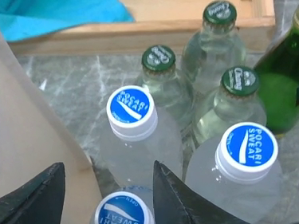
The left/right displacement of the bottles @ (132, 113) relative to the tool tip is 1.3 centimeters to the right.
In the pointing direction, the distance still to close between the jaws and the bottles @ (132, 113) is 4.7 centimeters.
